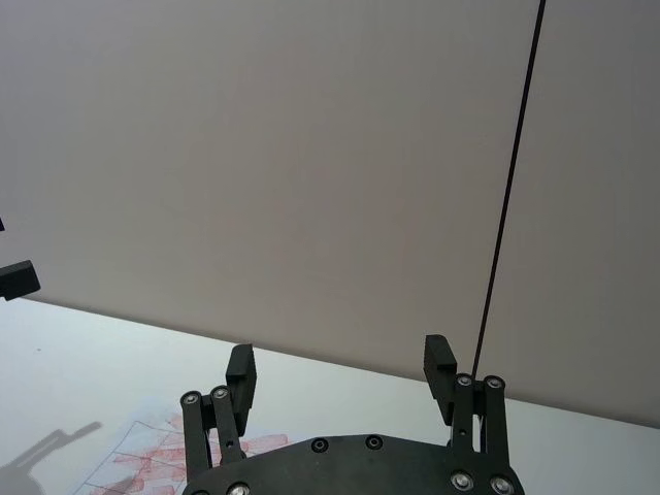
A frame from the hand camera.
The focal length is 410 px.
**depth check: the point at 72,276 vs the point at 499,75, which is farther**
the point at 72,276

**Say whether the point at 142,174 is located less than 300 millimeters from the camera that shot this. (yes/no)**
no

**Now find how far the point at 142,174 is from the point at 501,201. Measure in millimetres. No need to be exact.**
429 millimeters

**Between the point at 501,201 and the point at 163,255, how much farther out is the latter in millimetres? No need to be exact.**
126 millimeters

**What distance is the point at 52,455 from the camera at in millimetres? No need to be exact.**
351 millimeters

